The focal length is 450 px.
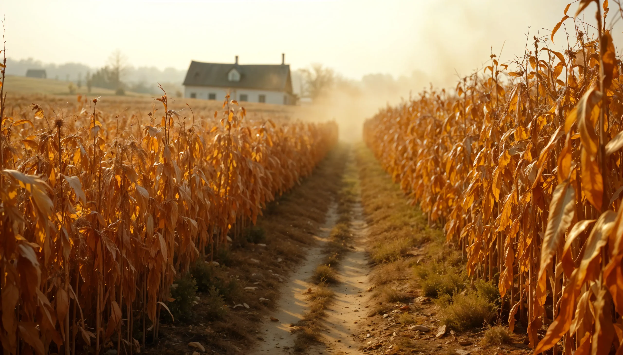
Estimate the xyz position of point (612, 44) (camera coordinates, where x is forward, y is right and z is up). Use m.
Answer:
(2.15, 1.44, 0.64)

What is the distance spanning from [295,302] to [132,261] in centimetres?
255

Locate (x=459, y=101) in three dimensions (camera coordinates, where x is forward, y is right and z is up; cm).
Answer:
(668, 220, 113)

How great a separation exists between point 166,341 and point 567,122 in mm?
3631

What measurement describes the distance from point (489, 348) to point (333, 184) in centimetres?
1123

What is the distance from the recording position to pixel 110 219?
11.9 ft

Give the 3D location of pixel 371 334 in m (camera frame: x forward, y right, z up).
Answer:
(4.62, 0.62, -1.62)

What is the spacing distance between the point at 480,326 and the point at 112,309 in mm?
3291

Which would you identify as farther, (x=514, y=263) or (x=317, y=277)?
(x=317, y=277)

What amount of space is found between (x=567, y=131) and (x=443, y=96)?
7.38 metres

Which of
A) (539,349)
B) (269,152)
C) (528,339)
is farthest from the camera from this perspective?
(269,152)

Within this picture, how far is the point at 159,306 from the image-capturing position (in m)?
4.08

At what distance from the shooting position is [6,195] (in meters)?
2.17

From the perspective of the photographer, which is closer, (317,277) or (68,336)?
(68,336)

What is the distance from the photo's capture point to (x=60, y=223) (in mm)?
2998

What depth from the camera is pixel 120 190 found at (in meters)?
3.52

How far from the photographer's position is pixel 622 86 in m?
3.18

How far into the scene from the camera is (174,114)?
13.2ft

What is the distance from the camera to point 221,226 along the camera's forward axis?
21.6ft

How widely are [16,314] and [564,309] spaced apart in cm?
337

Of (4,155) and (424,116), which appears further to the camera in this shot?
(424,116)

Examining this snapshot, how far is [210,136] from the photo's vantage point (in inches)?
310

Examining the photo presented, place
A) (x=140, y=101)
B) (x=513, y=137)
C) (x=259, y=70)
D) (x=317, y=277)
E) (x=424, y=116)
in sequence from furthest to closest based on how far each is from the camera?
1. (x=259, y=70)
2. (x=140, y=101)
3. (x=424, y=116)
4. (x=317, y=277)
5. (x=513, y=137)
